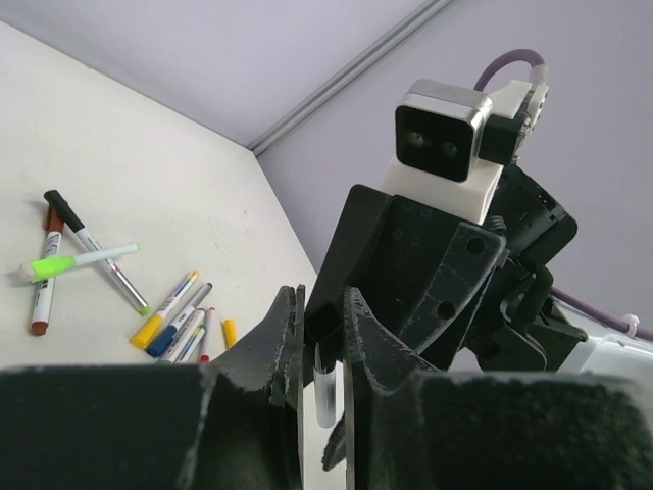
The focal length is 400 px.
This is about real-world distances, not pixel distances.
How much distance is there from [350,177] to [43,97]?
55.5cm

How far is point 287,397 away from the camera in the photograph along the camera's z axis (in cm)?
8.5

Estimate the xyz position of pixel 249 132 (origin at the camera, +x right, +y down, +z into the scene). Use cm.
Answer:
(-17.3, -26.0, 89.0)

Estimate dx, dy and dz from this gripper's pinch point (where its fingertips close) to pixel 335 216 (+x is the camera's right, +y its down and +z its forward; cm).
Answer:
(1.8, -8.7, 71.8)

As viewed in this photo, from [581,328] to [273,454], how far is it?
30.4 cm

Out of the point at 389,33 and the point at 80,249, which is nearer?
the point at 80,249

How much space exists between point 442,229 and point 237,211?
535 mm

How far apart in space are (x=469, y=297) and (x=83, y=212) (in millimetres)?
387

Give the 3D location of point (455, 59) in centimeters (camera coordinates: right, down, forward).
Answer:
(25.4, -37.4, 78.6)

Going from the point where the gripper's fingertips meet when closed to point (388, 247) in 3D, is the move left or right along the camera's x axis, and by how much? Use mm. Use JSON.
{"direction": "right", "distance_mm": 31}

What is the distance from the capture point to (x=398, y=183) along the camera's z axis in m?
0.213

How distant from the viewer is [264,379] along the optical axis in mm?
68

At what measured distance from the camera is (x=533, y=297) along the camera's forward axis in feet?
0.880

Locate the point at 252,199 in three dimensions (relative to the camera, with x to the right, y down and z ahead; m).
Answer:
(-0.142, -0.094, 0.763)

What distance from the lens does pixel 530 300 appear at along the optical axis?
0.270 metres

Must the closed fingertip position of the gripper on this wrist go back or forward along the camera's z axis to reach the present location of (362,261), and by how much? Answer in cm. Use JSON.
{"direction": "forward", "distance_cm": 5.1}

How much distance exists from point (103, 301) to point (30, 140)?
0.186 meters

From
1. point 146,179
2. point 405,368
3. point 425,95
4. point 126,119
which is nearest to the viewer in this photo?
point 405,368

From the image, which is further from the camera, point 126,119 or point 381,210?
point 126,119

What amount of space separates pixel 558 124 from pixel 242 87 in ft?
1.909

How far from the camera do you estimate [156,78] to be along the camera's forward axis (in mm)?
655

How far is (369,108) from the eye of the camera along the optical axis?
85.3 centimetres

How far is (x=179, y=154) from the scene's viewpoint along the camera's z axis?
631 mm

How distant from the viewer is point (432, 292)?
18.0 cm

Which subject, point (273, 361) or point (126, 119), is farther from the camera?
point (126, 119)

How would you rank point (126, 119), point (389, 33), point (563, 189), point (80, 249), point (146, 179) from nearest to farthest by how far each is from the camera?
point (80, 249), point (146, 179), point (126, 119), point (563, 189), point (389, 33)

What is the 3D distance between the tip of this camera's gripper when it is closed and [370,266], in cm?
6.1
